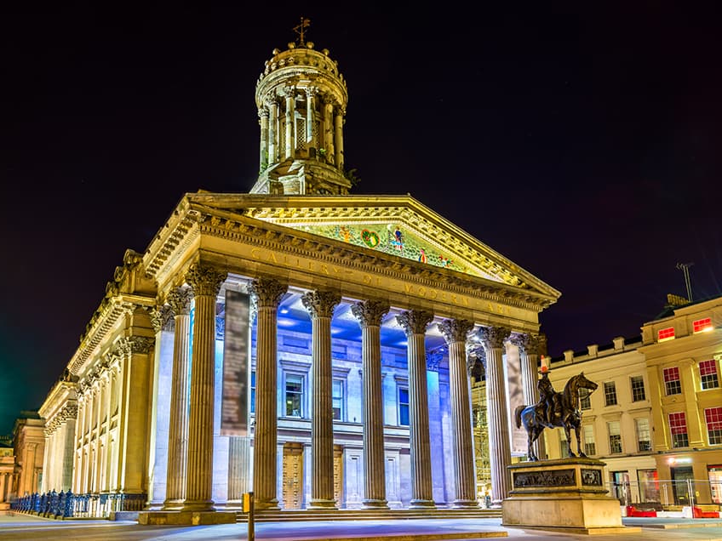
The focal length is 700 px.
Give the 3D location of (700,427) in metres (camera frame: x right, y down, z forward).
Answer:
(22.50, 10.42, 46.13)

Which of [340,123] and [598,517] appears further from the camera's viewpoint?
[340,123]

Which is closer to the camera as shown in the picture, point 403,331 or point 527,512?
point 527,512

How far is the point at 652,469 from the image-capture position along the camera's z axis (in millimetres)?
50293

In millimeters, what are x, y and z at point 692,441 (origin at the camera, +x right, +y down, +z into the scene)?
(22083, 11368, 46322)

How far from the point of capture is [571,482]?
772 inches

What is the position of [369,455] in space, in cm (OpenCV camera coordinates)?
(36, 821, 3086)

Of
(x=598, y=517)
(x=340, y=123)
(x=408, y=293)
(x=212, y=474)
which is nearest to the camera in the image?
(x=598, y=517)

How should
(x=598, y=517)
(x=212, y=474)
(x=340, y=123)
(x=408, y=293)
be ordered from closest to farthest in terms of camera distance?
(x=598, y=517), (x=212, y=474), (x=408, y=293), (x=340, y=123)

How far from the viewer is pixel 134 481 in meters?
32.1

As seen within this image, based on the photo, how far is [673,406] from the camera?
160ft

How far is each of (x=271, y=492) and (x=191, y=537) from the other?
33.1 ft

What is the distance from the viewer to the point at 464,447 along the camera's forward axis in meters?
34.1

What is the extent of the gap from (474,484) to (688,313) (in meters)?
23.7

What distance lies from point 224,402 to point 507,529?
12.2 m

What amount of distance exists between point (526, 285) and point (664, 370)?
16546 mm

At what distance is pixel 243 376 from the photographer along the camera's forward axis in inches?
1127

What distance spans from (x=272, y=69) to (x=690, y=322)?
113 feet

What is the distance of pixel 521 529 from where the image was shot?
2079 cm

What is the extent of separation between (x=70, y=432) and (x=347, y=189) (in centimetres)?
3074

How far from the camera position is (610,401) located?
5427 centimetres

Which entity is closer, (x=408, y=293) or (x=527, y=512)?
(x=527, y=512)

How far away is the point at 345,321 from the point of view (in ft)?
124
